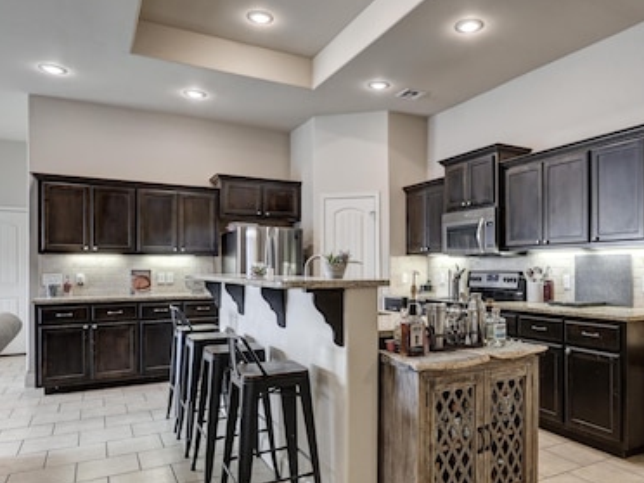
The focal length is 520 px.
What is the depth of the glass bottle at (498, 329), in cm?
272.5
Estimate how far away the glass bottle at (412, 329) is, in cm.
244.3
